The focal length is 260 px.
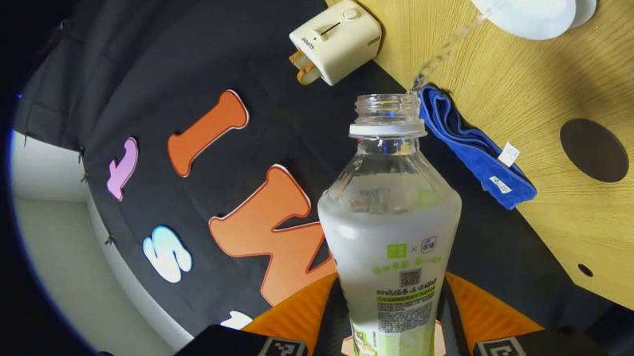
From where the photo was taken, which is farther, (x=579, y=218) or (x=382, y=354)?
(x=579, y=218)

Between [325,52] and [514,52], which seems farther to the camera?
[325,52]

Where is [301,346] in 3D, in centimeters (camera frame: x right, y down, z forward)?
(-1.1, 6.7, 7.3)

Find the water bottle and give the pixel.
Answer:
(391, 237)

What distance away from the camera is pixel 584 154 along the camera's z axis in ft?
0.569

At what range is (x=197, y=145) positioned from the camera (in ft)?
2.173

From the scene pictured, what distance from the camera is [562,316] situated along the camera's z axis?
357 mm

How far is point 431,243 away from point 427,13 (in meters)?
0.349

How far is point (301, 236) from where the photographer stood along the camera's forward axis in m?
0.564

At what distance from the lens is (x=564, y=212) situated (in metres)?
0.281

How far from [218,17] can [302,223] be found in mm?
613

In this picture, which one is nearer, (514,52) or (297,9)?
(514,52)

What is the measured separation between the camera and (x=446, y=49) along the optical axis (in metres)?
0.297

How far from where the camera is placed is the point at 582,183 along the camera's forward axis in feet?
0.669

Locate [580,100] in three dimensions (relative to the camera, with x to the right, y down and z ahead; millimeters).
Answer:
(248, -89, 135)

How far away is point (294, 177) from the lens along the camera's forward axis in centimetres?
58.9

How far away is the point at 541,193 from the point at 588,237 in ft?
0.461

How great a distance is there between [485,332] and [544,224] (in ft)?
1.686
